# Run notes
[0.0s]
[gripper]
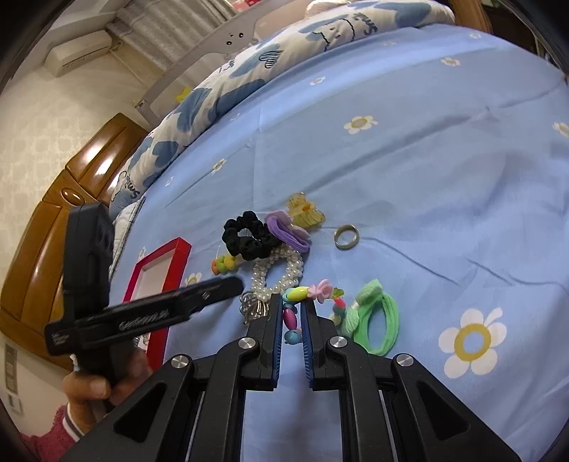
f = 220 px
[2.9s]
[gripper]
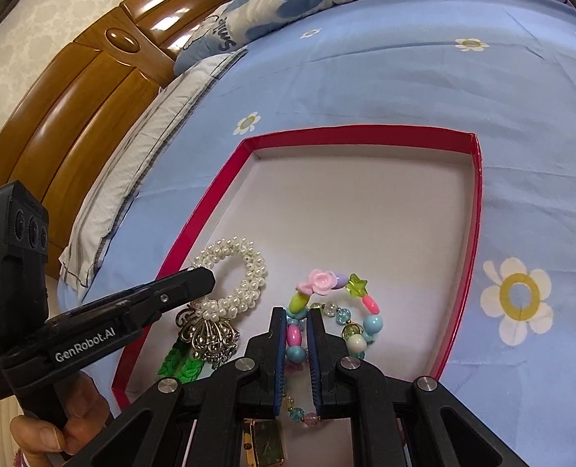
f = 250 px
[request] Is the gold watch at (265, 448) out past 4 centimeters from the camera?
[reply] yes
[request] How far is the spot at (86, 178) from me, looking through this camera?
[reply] 64.4 centimeters
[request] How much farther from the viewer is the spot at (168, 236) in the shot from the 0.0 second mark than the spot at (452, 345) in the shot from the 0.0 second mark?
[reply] 34.7 centimeters
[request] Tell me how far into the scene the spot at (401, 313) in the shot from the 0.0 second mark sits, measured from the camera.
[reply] 13.1 centimeters
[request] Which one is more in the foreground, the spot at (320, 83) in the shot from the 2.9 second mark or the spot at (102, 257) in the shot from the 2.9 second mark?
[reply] the spot at (320, 83) in the shot from the 2.9 second mark
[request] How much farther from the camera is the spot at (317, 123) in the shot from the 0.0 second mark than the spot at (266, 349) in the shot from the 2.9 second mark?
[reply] 24.1 centimeters
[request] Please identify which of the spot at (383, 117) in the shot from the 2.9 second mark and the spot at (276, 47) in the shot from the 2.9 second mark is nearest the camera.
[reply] the spot at (383, 117) in the shot from the 2.9 second mark
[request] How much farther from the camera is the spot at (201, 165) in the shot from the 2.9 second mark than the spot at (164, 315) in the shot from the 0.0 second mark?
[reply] 21.0 centimeters
